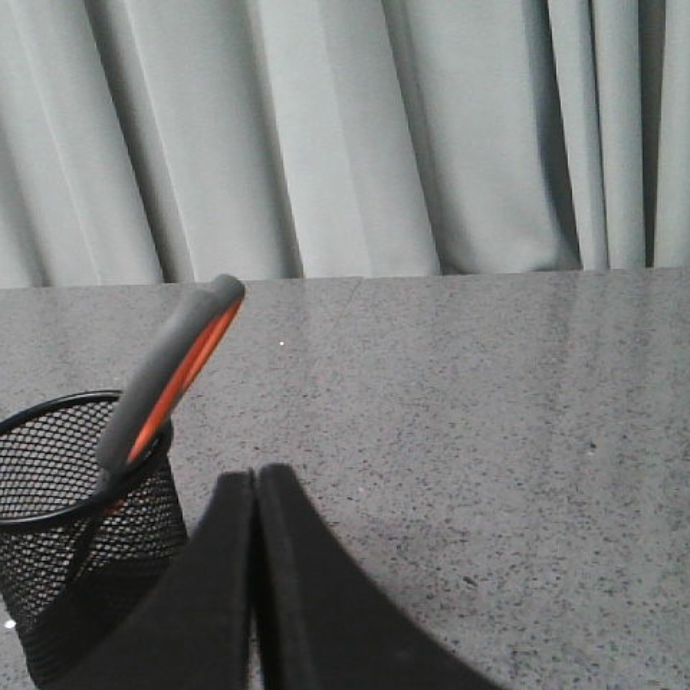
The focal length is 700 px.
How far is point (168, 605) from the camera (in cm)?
7.5
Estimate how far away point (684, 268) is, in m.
0.558
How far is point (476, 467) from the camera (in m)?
0.375
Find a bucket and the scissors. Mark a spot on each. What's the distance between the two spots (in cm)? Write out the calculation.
Bucket: pixel (68, 534), depth ≈ 24.0 cm
Scissors: pixel (170, 377), depth ≈ 19.9 cm
Offset in the image plane ≈ 6.8 cm
Depth offset = 24.0 − 19.9 = 4.1 cm
Total distance = √(offset in the image plane² + depth offset²) = √(6.8² + 4.1²) = 7.9 cm
